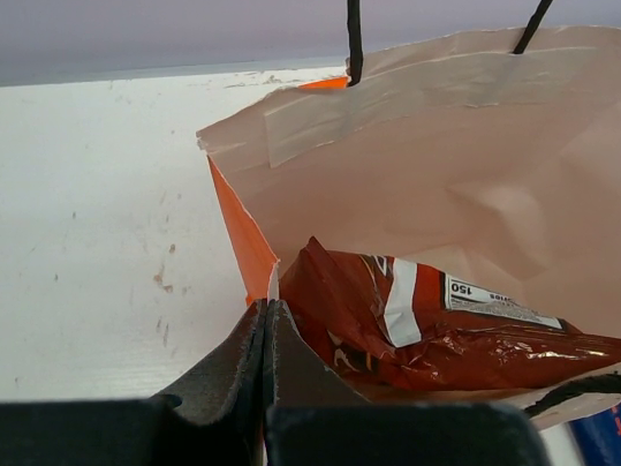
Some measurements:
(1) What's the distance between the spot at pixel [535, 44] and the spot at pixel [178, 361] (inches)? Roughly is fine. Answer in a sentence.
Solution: It's about 13 inches.
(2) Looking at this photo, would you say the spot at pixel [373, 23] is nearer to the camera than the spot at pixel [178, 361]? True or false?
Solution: False.
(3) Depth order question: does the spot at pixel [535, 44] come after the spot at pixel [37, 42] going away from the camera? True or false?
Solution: False.
